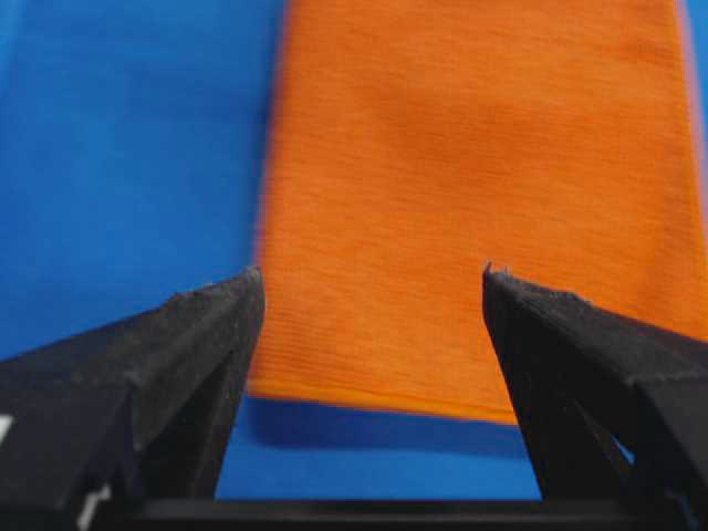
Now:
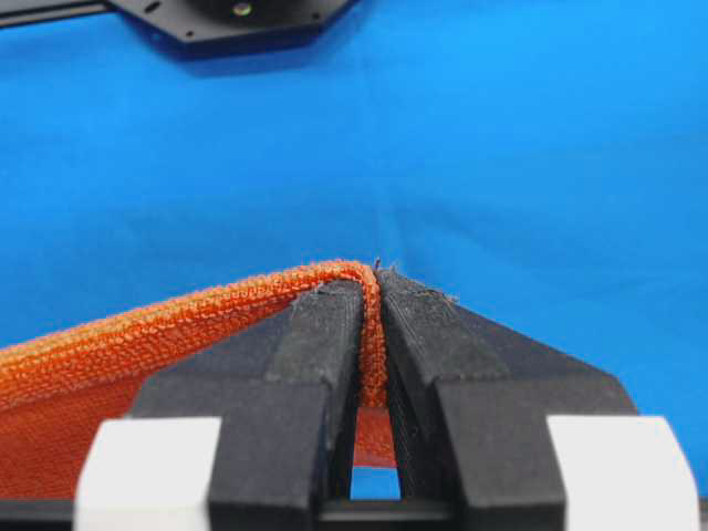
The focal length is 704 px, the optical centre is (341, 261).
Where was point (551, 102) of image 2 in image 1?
out of view
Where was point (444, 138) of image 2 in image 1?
out of view
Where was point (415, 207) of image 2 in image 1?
out of view
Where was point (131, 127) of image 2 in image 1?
out of view
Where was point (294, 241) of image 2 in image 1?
out of view
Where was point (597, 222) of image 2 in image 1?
out of view
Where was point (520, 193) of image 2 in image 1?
out of view
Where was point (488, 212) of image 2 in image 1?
out of view
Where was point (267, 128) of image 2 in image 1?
out of view
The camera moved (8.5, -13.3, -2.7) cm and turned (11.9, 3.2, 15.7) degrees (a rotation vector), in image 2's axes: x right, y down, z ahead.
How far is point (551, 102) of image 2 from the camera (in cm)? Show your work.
Same point in image 1: out of view, so can't triangulate
Depth ~ 40.7 cm
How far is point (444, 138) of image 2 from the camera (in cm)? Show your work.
Same point in image 1: out of view, so can't triangulate
Depth ~ 39.8 cm
